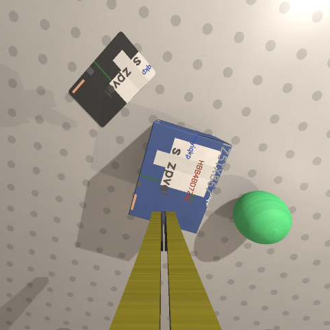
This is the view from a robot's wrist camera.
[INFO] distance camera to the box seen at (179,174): 152 mm
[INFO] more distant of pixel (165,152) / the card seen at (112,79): the card seen at (112,79)
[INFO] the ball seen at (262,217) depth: 181 mm
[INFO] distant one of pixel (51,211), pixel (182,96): pixel (51,211)
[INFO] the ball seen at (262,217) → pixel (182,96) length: 148 mm
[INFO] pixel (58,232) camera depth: 251 mm
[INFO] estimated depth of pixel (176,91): 199 mm
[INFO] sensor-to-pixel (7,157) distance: 223 mm
